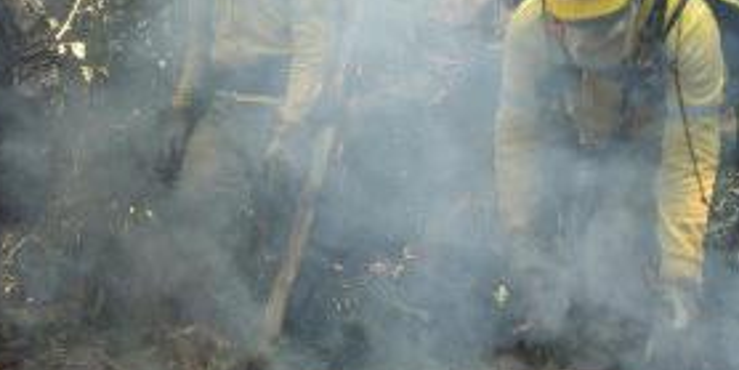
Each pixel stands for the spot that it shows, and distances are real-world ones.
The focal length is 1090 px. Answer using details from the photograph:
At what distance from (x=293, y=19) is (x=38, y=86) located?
1.46 meters

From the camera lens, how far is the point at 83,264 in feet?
22.3

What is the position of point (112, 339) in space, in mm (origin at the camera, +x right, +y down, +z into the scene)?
(-1496, 899, 6241)

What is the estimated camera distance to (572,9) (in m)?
4.04

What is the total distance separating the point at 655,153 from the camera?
15.5 ft

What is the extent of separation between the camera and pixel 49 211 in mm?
6838

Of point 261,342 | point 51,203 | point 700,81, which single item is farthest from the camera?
point 51,203

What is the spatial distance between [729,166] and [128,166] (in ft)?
12.6

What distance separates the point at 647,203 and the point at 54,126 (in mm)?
3691

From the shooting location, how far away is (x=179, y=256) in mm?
6577

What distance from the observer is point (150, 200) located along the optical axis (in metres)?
6.85

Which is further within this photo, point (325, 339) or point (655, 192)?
point (325, 339)

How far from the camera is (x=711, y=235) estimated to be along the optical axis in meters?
5.75

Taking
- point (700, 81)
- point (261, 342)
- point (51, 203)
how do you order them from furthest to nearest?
point (51, 203) → point (261, 342) → point (700, 81)

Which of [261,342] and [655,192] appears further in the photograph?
[261,342]

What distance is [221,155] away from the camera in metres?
6.25

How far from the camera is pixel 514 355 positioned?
5.30 metres

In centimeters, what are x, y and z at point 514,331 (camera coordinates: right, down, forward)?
(71, 72, 542)

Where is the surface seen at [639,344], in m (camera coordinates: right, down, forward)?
(1.09, 0.65, 4.49)

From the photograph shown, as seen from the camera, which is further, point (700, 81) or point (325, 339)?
point (325, 339)

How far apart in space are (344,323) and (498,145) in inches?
70.5

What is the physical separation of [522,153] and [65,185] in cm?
342

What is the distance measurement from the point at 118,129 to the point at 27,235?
982 millimetres
